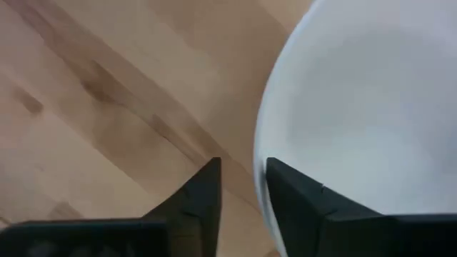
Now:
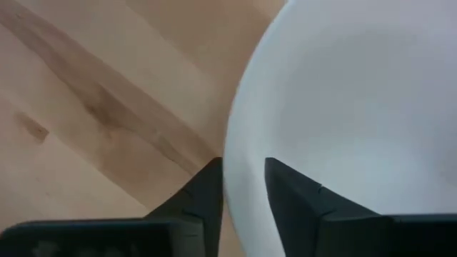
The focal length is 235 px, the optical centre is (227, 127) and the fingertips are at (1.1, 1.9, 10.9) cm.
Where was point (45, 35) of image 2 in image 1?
[46, 14]
